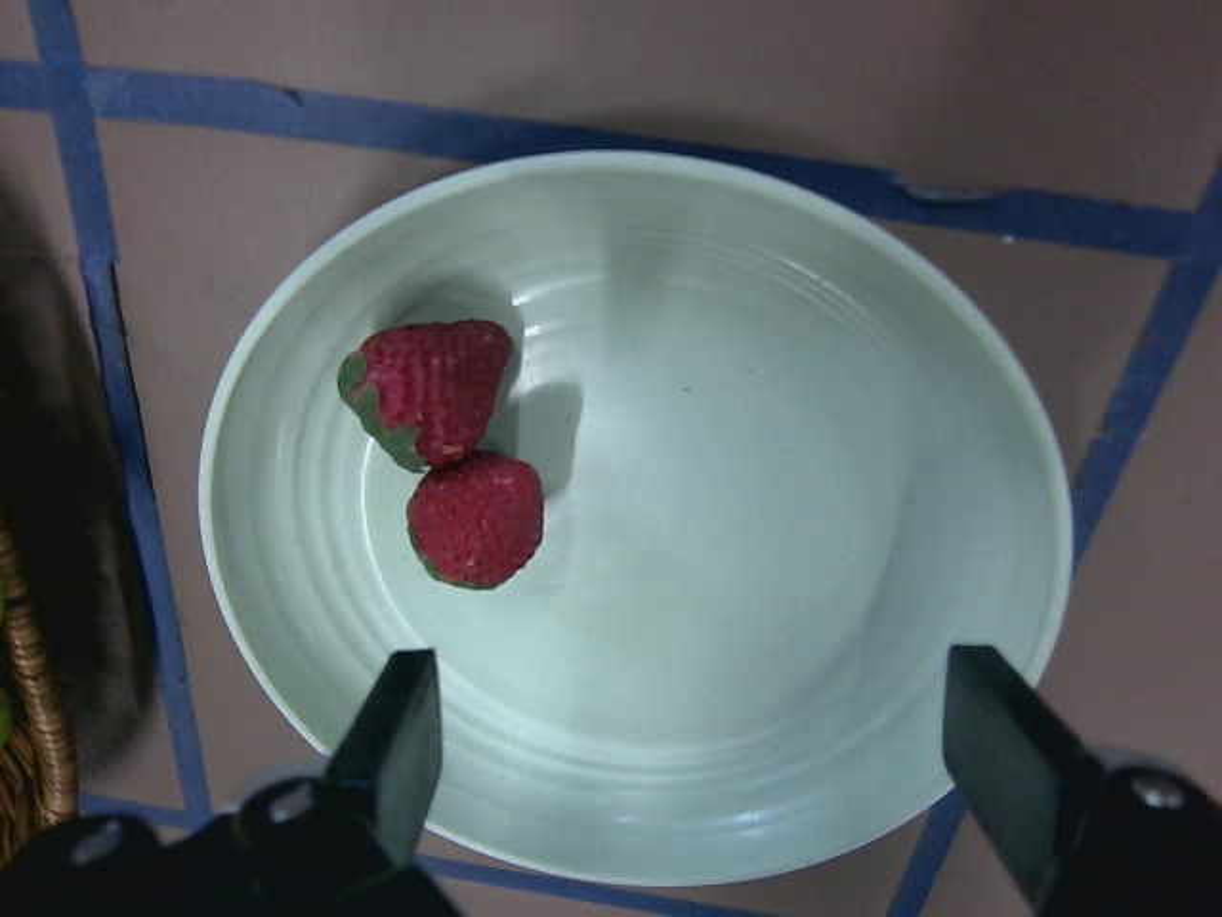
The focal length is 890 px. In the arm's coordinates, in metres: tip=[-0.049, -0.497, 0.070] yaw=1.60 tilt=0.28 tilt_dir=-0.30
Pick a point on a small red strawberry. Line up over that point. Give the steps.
Small red strawberry: pixel (478, 507)
Where the gripper would land: (702, 501)
Offset right in the picture ≈ -0.049 m
Offset up in the picture ≈ 0.007 m
Picture right, in the arm's axes = (cos(yaw), sin(yaw)) = (cos(1.60), sin(1.60)) = (-0.029, 1.000)
Picture up, in the arm's axes = (-sin(yaw), cos(yaw)) = (-1.000, -0.029)
Move = offset right × picture right + offset up × picture up = -0.049 × (-0.029, 1.000) + 0.007 × (-1.000, -0.029) = (-0.006, -0.049) m
Goal = tip + move = (-0.049, -0.497) + (-0.006, -0.049) = (-0.055, -0.546) m
Distance to move = √((-0.006)² + (-0.049)²) = 0.049 m
Already lined up (within 0.02 m)? 0.049 ≥ 0.02, so no
